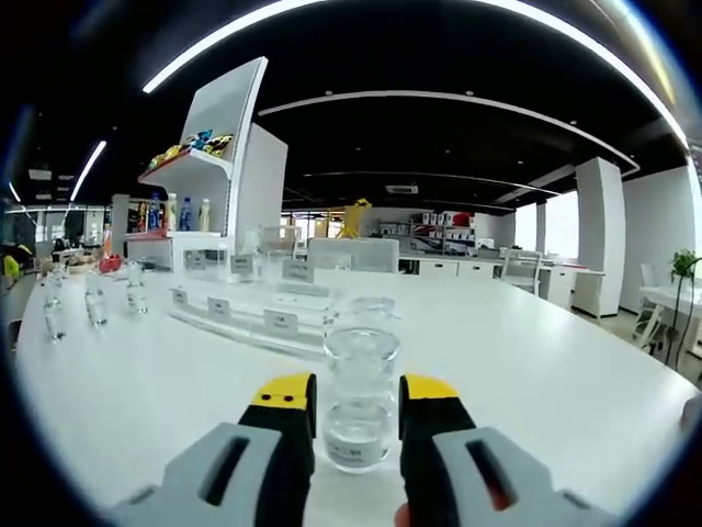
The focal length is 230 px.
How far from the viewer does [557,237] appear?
3.48 m

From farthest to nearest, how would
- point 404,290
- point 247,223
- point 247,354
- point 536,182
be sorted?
point 536,182
point 247,223
point 404,290
point 247,354

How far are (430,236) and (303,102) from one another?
13.287 feet

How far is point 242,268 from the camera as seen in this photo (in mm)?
340

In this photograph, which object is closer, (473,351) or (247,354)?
(247,354)

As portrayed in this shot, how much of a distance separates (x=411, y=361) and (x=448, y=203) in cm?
547.5

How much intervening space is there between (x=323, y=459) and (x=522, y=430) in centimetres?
15.8

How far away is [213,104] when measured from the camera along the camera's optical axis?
1.03 metres

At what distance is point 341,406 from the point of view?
11.0 centimetres

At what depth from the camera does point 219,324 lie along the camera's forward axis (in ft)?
0.97

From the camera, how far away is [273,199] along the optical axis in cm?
344.0

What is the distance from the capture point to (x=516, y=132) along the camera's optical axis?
248.9 centimetres

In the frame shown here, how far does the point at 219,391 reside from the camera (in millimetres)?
166

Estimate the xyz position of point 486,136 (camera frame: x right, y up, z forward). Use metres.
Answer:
(2.009, 2.030, 2.881)

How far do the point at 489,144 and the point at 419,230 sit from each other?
2.69 m

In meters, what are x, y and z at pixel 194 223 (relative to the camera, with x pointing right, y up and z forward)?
(-0.935, 0.230, 1.051)

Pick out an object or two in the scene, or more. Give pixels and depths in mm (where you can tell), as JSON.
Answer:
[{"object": "rack", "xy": [255, 309], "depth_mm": 292}, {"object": "clear bottle", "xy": [359, 397]}]

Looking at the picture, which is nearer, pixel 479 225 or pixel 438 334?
pixel 438 334
